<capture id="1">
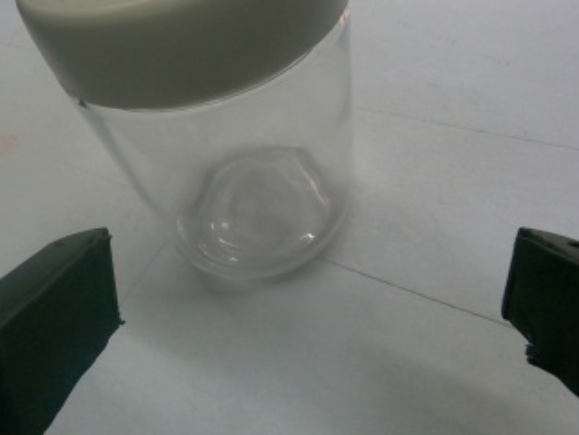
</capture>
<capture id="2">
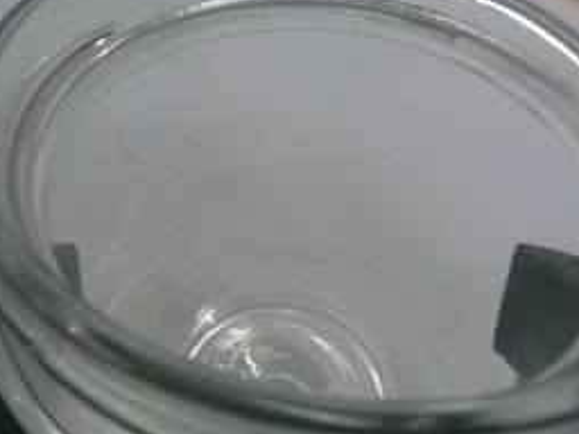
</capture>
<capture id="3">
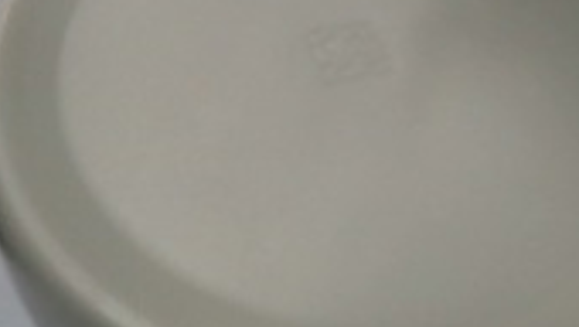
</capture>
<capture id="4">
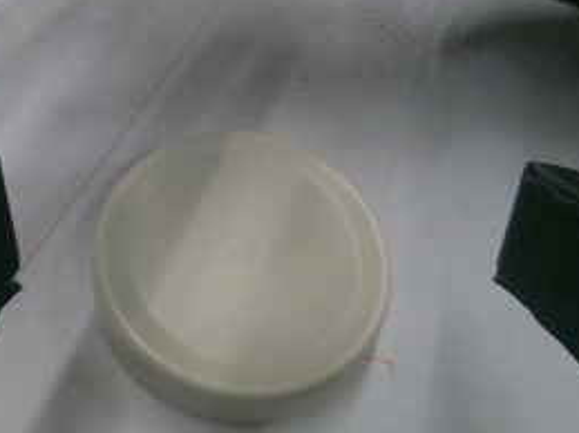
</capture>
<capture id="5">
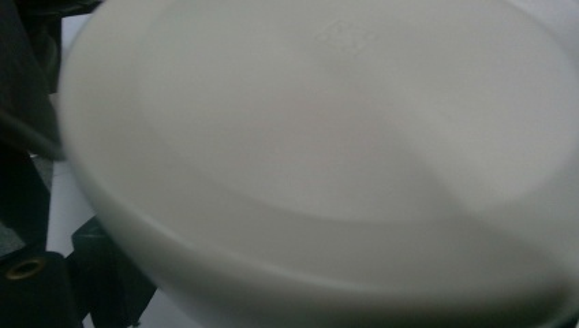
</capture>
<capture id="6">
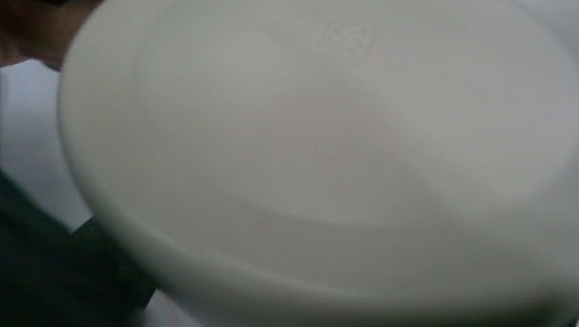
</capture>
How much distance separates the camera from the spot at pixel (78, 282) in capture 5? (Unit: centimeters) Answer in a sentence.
It's roughly 6.4 cm from the lens.

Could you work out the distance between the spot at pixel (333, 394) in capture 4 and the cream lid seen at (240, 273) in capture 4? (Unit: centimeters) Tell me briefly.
About 4.4 cm.

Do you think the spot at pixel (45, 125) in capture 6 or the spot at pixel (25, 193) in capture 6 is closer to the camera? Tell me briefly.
The spot at pixel (25, 193) in capture 6, I think.

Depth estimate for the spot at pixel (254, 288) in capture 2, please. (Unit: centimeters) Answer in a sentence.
It's about 20.8 cm away.

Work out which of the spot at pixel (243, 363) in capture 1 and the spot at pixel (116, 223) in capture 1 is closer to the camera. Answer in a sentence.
It looks like the spot at pixel (243, 363) in capture 1 is nearer.

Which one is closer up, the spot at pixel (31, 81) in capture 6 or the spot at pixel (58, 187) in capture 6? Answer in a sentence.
The spot at pixel (58, 187) in capture 6 is in front.

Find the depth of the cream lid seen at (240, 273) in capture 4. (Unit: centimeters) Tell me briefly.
Looks like 12.6 cm.

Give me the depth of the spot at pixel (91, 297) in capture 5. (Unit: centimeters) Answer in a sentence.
I'd estimate 6.3 cm.

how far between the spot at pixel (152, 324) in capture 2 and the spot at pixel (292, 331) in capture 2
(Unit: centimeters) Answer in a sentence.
I get 5.6 cm.

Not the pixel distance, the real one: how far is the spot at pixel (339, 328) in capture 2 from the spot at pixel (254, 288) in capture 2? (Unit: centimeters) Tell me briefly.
Roughly 3.9 cm.

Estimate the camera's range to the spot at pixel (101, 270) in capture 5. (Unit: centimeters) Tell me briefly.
Estimated at 6.3 cm.

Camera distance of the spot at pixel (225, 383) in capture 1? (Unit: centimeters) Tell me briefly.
14.3 cm, roughly.

